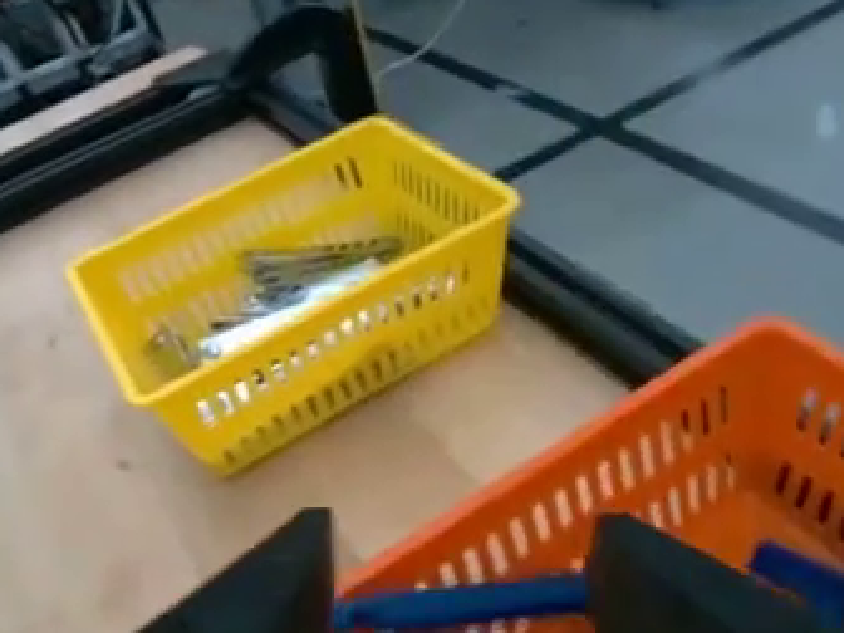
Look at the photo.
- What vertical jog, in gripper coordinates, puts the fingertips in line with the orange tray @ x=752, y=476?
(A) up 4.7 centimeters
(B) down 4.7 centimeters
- (B)
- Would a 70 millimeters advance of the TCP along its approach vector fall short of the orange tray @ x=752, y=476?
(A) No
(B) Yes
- (B)
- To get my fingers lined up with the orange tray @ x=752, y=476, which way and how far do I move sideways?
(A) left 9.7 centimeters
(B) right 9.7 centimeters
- (B)
